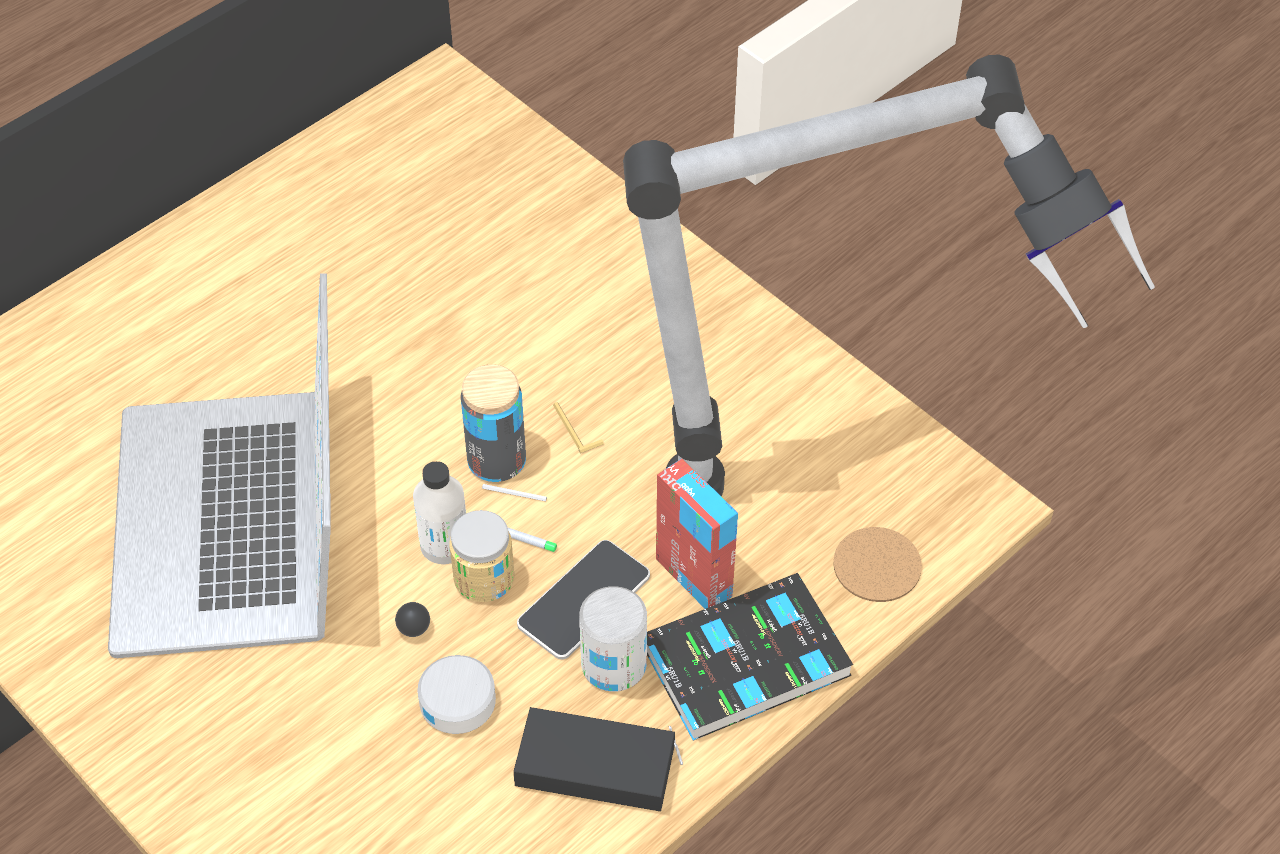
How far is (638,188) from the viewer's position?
2071 millimetres

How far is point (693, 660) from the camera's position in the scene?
235.4cm

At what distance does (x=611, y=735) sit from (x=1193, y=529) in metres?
1.58

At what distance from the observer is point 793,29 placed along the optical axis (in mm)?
3816

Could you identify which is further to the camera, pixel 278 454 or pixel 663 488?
pixel 278 454

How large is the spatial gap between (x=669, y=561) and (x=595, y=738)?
9.91 inches

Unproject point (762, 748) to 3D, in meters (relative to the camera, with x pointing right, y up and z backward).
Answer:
(0.135, -0.354, -2.315)

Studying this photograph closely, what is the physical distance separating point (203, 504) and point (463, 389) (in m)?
0.35

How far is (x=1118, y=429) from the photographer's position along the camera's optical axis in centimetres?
366.3

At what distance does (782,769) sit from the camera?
10.690 feet

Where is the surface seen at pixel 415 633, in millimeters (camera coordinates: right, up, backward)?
(-254, -234, -2379)

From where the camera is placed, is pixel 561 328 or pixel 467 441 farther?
pixel 561 328

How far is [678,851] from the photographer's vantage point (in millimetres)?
3174

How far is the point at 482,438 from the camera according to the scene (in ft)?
8.07

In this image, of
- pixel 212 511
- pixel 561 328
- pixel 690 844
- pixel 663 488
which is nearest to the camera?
pixel 663 488

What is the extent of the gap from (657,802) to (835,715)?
1105mm

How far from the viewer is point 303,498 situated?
8.216ft
